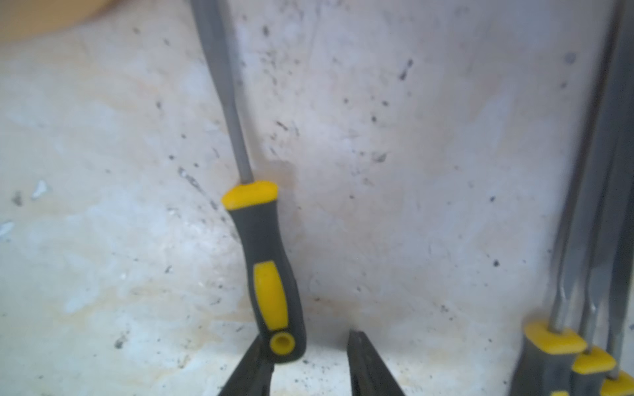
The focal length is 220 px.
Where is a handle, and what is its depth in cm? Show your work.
Pixel: (249, 201)
Edges: (247, 184), (283, 362)
Span in the image = √((283 - 247)² + (362 - 184)²) = 182 px
Real span ≈ 6.0 cm
Distance = focal length · real span / span in the image = 220 · 6.0 / 182 = 7.3 cm
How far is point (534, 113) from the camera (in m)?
0.07
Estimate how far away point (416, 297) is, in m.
0.09
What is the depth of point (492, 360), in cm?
10.0
